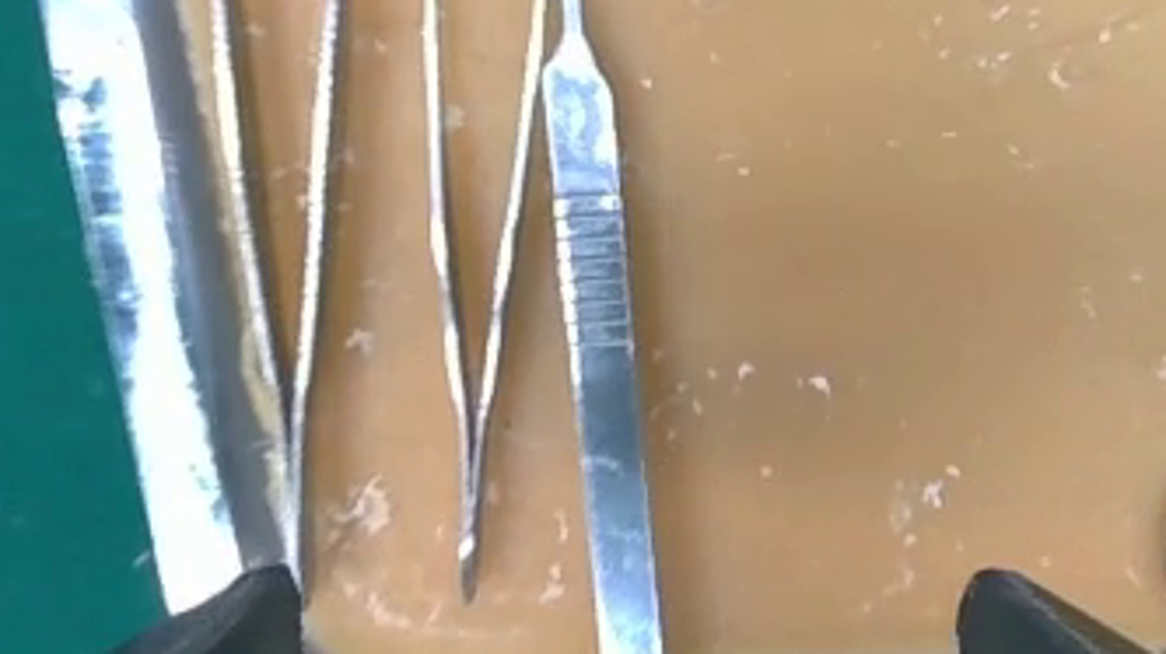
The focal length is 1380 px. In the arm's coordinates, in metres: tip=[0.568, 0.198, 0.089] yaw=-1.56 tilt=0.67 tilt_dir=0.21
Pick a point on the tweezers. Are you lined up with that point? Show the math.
Tweezers: pixel (470, 494)
Going straight down, the gripper lands at: (694, 470)
Offset right in the image ≈ -0.034 m
Offset up in the image ≈ -0.005 m
Image right, in the arm's axes = (cos(yaw), sin(yaw)) = (cos(-1.56), sin(-1.56)) = (0.011, -1.000)
Image up, in the arm's axes = (-sin(yaw), cos(yaw)) = (1.000, 0.011)
Move = offset right × image right + offset up × image up = -0.034 × (0.011, -1.000) + (-0.005) × (1.000, 0.011) = (-0.005, 0.034) m
Goal = tip + move = (0.568, 0.198) + (-0.005, 0.034) = (0.563, 0.232) m
Distance to move = √((-0.005)² + 0.034²) = 0.034 m
Lined up (within 0.02 m)? 0.034 ≥ 0.02, so no
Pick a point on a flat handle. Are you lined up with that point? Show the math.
Flat handle: pixel (593, 347)
Going straight down, the gripper lands at: (694, 470)
Offset right in the image ≈ -0.014 m
Offset up in the image ≈ 0.020 m
Image right, in the arm's axes = (cos(yaw), sin(yaw)) = (cos(-1.56), sin(-1.56)) = (0.011, -1.000)
Image up, in the arm's axes = (-sin(yaw), cos(yaw)) = (1.000, 0.011)
Move = offset right × image right + offset up × image up = -0.014 × (0.011, -1.000) + 0.020 × (1.000, 0.011) = (0.020, 0.014) m
Goal = tip + move = (0.568, 0.198) + (0.020, 0.014) = (0.588, 0.212) m
Distance to move = √(0.020² + 0.014²) = 0.024 m
Lined up (within 0.02 m)? 0.024 ≥ 0.02, so no
